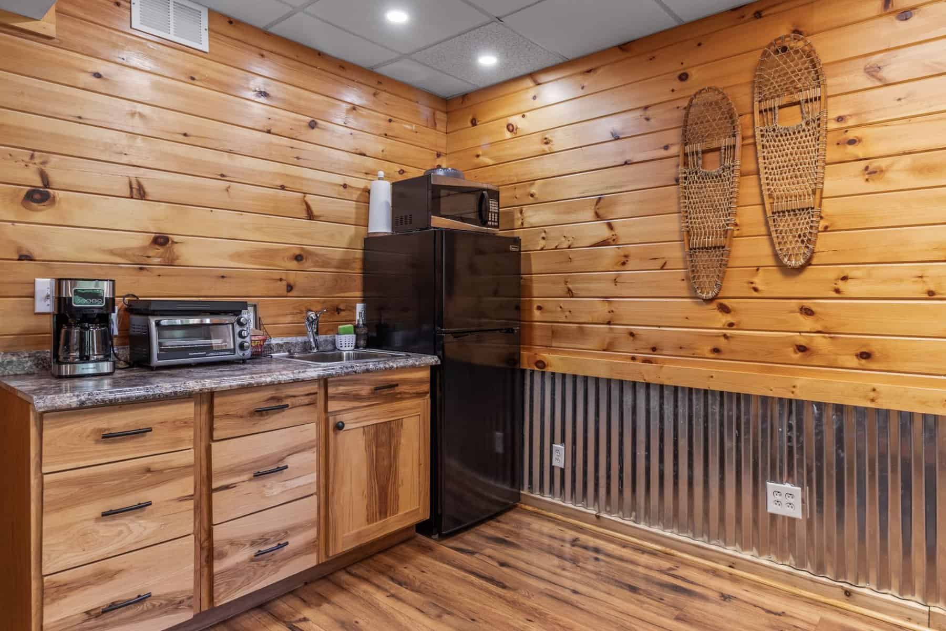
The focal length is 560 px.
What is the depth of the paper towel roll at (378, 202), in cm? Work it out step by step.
Edge pixels: (379, 170), (379, 234)
Actual size ≈ 35.4 cm
Size in pixels = 234 - 170 = 64 px
Distance = focal length × actual size / size in pixels = 560 × 35.4 / 64 = 309.8 cm
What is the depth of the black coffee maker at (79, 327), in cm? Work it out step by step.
Edge pixels: (83, 278), (82, 376)
Actual size ≈ 34.4 cm
Size in pixels = √((83 - 82)² + (376 - 278)²) = 98 px
Distance = focal length × actual size / size in pixels = 560 × 34.4 / 98 = 196.6 cm
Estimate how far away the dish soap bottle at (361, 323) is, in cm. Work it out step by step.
Edge pixels: (359, 302), (362, 348)
Actual size ≈ 25.7 cm
Size in pixels = √((362 - 359)² + (348 - 302)²) = 46 px
Distance = focal length × actual size / size in pixels = 560 × 25.7 / 46 = 312.9 cm
